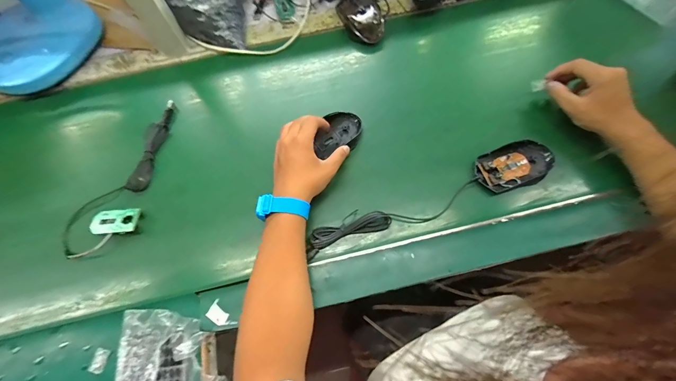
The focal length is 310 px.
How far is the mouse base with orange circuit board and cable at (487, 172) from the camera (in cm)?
43.1
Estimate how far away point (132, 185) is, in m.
0.46
